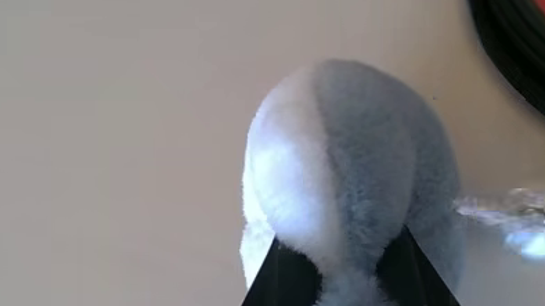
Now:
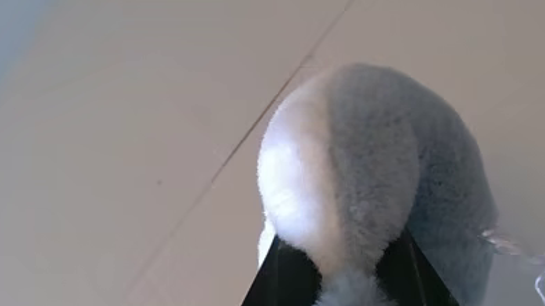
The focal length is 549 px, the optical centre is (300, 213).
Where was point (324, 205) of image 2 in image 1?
moved
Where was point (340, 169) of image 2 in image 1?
moved
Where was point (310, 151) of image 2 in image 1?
moved
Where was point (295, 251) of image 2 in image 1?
on the gripper
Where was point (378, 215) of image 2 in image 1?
moved
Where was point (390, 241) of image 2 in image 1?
on the gripper
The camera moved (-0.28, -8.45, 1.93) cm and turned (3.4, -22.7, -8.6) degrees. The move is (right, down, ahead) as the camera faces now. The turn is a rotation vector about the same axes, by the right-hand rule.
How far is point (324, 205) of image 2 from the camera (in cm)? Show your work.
Match in image 1: it moved, so can't triangulate
Depth ≈ 10.4 cm
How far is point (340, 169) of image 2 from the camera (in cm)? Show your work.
Match in image 1: it moved, so can't triangulate
Depth ≈ 10.6 cm
